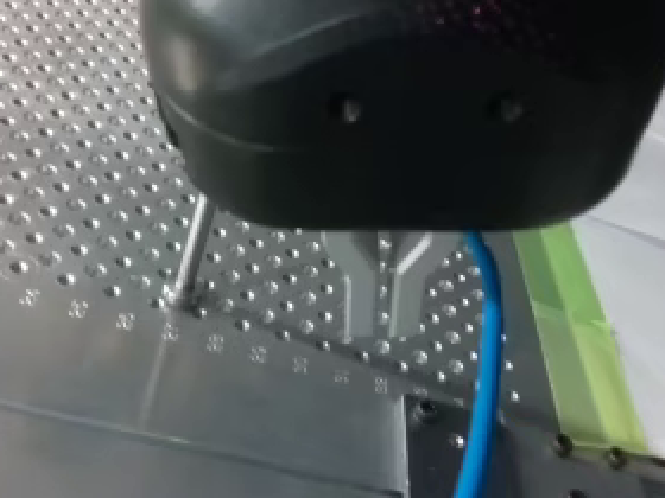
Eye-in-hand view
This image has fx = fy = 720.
I'd like to know the distance between the spot at pixel (233, 356) and the plain post @ (195, 254). Report lengths in m. A rough figure will do. Number only.

0.05

Checking: how far is the plain post @ (195, 254) from my camera right now (m)? A rough figure will do. Number only.

0.32

farther from camera: the spot at pixel (233, 356) or the spot at pixel (74, 480)?

spot at pixel (233, 356)

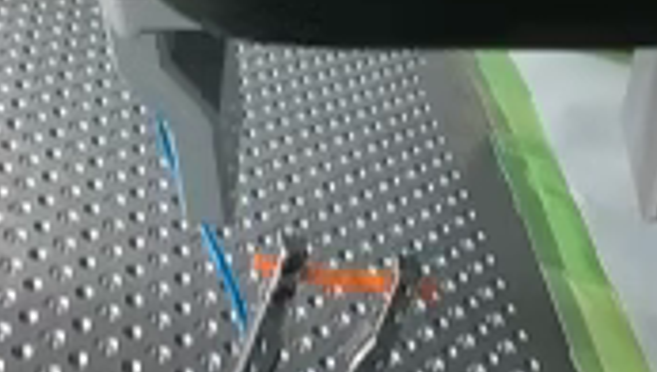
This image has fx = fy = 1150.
I'd like to know the distance between the spot at pixel (624, 214) and the spot at pixel (415, 328). Report lengths in m. A rough figure will do. Number only.

0.23

Checking: how far is the spot at pixel (415, 328) from my camera right now (m)? A rough figure will do. Number only.

0.52

farther from camera: the spot at pixel (1, 370) or the spot at pixel (370, 263)?

spot at pixel (370, 263)

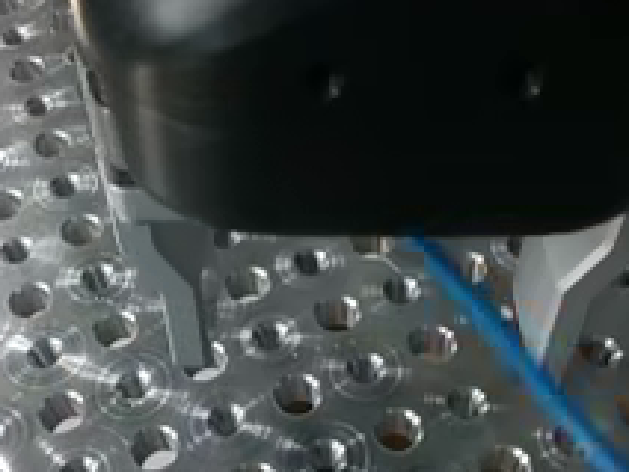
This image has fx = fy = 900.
I'd like to know the distance between the spot at pixel (393, 295) and the spot at pixel (13, 425). Report lengths in m. A rough figure will do. Number only.

0.08

Checking: how far is the spot at pixel (4, 467) from my camera right now (m)? A rough figure will do. Number only.

0.16

farther from camera: the spot at pixel (43, 108) or the spot at pixel (393, 295)?

spot at pixel (43, 108)

